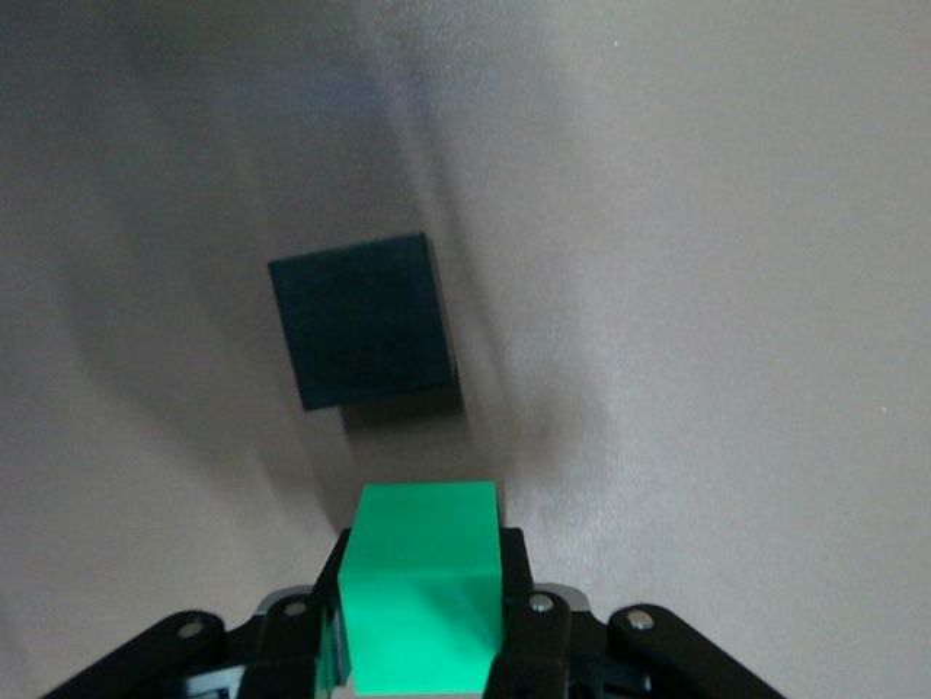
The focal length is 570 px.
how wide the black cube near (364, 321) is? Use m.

Around 0.032 metres.

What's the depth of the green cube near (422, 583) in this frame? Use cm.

Around 12.0 centimetres.

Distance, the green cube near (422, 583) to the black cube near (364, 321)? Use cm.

Around 5.7 centimetres.

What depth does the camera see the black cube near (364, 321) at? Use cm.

Around 11.4 centimetres.

